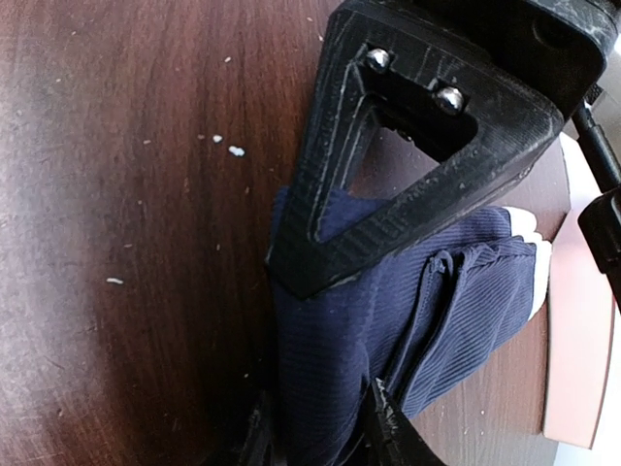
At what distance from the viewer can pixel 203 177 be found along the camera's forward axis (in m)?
0.089

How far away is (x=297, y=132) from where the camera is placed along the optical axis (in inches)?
4.33

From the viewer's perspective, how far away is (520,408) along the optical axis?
24.8 centimetres

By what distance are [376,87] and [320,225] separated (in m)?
0.042

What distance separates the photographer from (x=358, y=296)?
3.23 inches

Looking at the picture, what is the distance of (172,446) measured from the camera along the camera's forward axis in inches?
2.96

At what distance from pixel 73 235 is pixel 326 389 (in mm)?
76

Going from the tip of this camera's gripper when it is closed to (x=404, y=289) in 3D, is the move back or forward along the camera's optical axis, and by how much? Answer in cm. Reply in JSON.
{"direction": "forward", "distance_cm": 3.1}

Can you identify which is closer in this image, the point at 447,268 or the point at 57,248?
the point at 57,248

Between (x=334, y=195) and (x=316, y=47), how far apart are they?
0.072 meters

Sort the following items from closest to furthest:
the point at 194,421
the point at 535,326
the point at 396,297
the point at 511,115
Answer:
the point at 511,115
the point at 194,421
the point at 396,297
the point at 535,326

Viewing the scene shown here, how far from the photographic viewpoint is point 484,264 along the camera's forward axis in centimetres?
14.7

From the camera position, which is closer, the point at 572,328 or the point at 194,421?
the point at 194,421

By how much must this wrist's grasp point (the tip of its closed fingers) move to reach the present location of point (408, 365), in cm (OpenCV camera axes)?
(3.5, -0.1, 2.7)

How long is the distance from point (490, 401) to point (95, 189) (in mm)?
264

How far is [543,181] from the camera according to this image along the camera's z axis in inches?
12.50

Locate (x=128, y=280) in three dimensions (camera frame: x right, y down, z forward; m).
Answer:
(-0.048, 0.013, 0.075)

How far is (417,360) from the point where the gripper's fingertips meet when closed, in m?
0.049

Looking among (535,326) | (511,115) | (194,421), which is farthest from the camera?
(535,326)

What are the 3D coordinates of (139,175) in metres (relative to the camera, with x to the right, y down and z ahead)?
(-0.047, -0.015, 0.078)

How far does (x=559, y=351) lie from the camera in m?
0.291

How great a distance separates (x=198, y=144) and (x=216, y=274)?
0.124 feet

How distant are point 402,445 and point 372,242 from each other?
0.048 meters

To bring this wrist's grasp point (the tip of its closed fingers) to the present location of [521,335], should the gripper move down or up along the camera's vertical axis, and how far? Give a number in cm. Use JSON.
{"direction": "down", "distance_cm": 3.7}

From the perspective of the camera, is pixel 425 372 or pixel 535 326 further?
pixel 535 326

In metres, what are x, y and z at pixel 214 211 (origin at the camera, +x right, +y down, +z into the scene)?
(-0.029, -0.006, 0.091)

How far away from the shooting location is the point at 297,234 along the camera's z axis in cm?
8.5
